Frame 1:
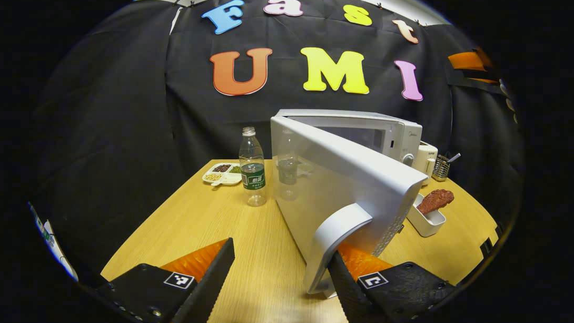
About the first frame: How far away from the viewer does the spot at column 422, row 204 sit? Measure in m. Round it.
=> 0.31
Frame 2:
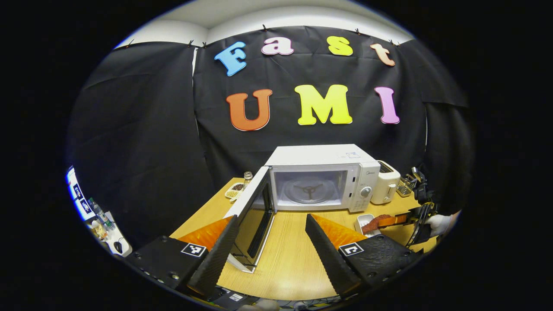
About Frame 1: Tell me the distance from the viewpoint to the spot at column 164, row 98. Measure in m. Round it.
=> 0.60
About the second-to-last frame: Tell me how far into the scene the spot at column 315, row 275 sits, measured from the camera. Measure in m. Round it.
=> 0.12
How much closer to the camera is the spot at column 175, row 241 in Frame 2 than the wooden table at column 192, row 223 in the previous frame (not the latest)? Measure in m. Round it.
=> 0.26
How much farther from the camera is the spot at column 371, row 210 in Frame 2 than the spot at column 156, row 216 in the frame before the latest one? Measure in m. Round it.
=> 0.12
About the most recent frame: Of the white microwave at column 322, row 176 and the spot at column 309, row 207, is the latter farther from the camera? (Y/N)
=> N
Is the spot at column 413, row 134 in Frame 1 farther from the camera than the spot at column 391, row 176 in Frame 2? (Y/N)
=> N
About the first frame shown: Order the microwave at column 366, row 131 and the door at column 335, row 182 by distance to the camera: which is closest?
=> door
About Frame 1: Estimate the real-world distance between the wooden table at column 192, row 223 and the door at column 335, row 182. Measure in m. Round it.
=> 0.35
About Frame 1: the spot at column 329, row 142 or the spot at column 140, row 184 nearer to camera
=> spot at column 329, row 142
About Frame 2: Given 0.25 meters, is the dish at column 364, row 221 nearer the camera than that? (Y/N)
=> N
